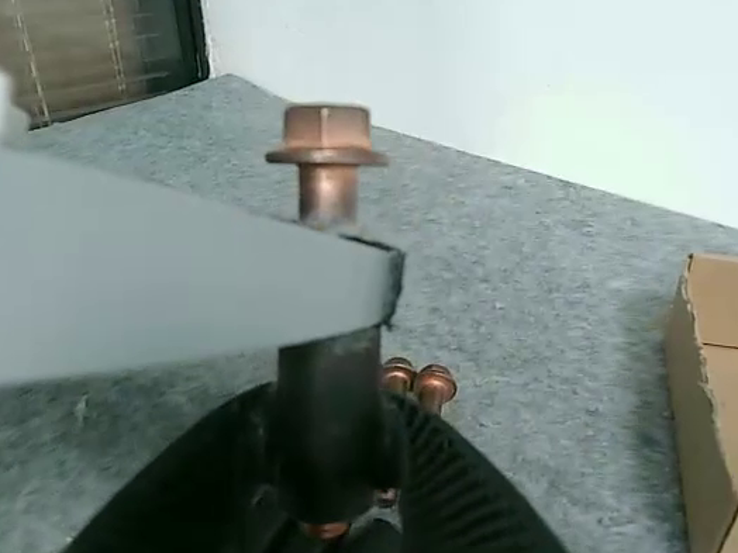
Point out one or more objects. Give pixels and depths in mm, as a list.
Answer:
- dark sleeve [323, 418]: 111 mm

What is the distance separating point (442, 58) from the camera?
0.524 meters

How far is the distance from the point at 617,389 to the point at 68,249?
29.6cm

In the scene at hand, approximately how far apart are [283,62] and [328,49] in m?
0.068

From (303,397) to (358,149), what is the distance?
0.045m

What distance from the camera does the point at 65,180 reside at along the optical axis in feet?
0.201

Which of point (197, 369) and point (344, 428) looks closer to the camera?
point (344, 428)

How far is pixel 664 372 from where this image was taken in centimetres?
32.0

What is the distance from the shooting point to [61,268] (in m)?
0.060

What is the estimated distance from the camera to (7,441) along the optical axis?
0.932 ft

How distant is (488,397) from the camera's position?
12.02 inches

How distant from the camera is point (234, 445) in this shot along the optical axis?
10.2cm

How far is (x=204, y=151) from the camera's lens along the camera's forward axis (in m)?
0.613

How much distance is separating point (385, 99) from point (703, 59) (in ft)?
0.871

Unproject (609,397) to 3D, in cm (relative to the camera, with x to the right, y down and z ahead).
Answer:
(11.5, 5.8, 30.5)

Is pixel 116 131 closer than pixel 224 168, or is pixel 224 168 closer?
pixel 224 168

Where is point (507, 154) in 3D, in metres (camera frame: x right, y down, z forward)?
(0.114, -0.101, 0.525)

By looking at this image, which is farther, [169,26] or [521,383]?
[169,26]
